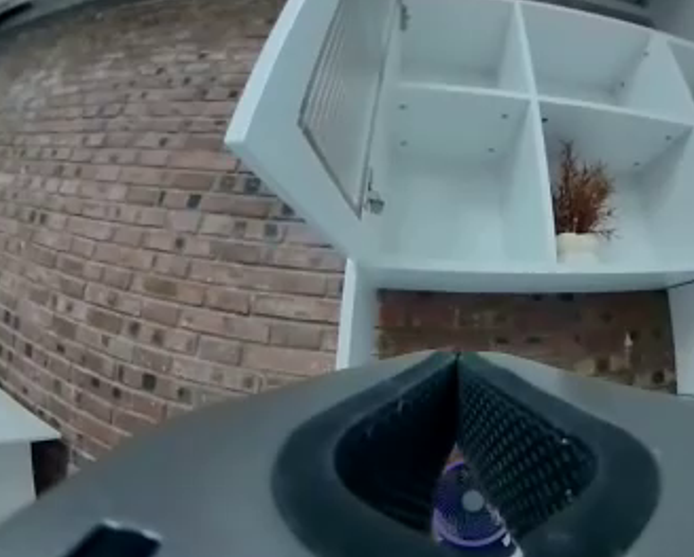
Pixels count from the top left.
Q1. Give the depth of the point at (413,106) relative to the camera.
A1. 0.530 m

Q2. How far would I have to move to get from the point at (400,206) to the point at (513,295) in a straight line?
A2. 0.330 m

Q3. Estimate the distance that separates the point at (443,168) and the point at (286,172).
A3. 0.564 m

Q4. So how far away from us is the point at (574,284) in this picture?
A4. 0.504 m

